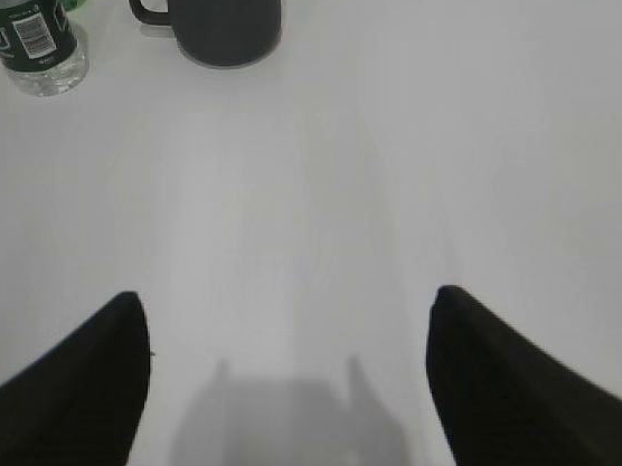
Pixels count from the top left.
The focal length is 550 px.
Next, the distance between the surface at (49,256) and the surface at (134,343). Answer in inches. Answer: 10 in.
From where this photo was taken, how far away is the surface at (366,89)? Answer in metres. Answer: 0.41 m.
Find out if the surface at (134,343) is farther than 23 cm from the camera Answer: No.
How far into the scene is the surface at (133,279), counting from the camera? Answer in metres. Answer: 0.32 m.
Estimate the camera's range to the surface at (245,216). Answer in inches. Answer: 14 in.
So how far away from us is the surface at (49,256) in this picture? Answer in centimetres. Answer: 33 cm.
